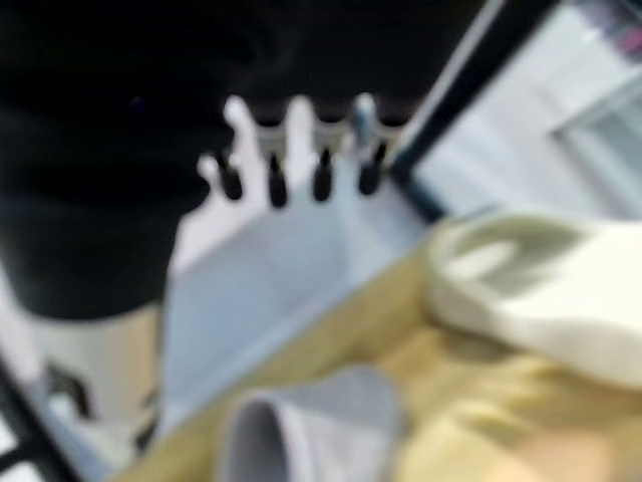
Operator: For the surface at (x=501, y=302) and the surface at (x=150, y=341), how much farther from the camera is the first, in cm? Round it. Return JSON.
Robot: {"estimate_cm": 8}
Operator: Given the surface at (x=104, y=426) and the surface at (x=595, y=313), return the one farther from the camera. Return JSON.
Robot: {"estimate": "surface at (x=595, y=313)"}
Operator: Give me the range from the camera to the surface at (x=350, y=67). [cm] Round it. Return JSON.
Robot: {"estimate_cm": 7}
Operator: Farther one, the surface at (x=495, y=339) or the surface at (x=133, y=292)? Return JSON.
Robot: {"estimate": "surface at (x=495, y=339)"}
